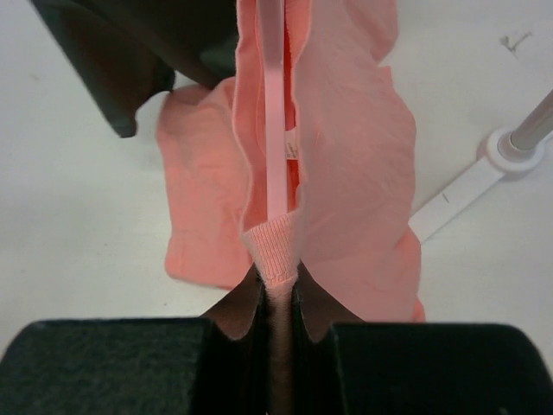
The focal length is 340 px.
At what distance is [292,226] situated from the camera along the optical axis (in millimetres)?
109

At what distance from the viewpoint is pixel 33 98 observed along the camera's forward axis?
54.2cm

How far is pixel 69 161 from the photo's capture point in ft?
1.646

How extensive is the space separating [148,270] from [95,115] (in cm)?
25.7

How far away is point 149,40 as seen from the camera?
13.23 inches

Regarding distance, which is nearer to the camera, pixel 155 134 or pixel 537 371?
pixel 537 371

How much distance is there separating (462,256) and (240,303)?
344 millimetres

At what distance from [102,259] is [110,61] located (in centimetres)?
25.8

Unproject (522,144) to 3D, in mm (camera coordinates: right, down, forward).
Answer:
(236, -67, 331)

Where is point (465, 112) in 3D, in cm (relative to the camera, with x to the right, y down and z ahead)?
(21.5, -11.9, 39.9)

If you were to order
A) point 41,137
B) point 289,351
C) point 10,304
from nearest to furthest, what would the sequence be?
point 289,351, point 10,304, point 41,137

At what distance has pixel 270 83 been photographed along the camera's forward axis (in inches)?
4.82

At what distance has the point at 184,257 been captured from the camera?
41.2 cm

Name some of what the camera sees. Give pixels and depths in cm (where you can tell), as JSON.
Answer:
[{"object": "thin pink plastic hanger", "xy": [275, 130]}, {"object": "salmon-pink soft cloth t-shirt", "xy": [354, 147]}, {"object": "white table", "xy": [70, 225], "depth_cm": 47.8}]

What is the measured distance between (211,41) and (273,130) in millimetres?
351

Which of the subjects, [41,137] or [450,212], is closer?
[450,212]

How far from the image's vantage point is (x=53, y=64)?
1.800ft

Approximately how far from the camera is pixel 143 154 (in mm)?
478
